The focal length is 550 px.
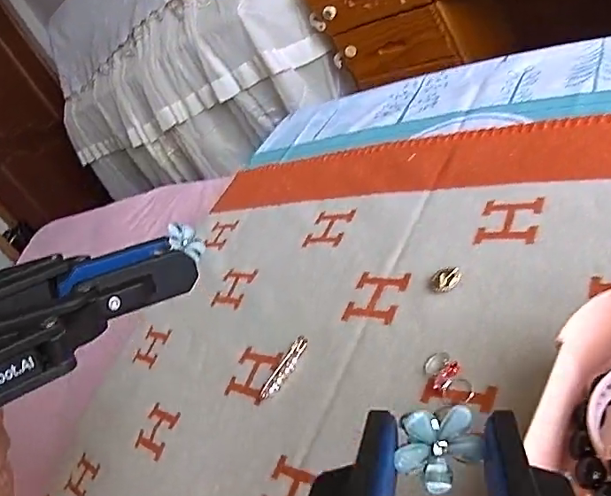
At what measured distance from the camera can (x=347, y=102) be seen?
0.676m

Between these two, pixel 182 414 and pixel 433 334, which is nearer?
pixel 433 334

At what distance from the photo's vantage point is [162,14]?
1.647 meters

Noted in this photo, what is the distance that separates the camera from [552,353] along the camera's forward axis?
0.258 m

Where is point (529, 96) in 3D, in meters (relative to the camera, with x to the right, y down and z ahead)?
(0.198, -0.142, 0.450)

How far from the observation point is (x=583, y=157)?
0.348 metres

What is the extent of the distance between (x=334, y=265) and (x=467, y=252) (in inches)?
4.67

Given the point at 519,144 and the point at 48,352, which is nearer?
the point at 48,352

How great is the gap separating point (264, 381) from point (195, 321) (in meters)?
0.146

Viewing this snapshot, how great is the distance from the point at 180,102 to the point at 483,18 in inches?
39.55

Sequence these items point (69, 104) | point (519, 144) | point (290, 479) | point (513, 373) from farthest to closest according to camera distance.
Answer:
point (69, 104) > point (519, 144) > point (290, 479) > point (513, 373)

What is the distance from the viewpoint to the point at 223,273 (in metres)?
0.536

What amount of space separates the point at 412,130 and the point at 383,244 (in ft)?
0.538

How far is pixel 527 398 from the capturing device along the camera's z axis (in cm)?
25.0

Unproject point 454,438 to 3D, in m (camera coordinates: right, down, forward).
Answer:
(0.035, 0.046, 0.121)

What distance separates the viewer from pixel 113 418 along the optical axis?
48.2cm

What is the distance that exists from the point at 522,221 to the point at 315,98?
128.3 centimetres

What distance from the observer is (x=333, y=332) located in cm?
37.8

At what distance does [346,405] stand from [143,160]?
2.018 m

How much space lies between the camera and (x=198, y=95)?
1693 millimetres

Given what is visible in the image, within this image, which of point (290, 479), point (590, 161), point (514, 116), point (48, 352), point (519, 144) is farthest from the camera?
point (514, 116)

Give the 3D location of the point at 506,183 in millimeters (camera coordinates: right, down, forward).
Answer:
(146, -49, 379)

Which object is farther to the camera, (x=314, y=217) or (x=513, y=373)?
(x=314, y=217)
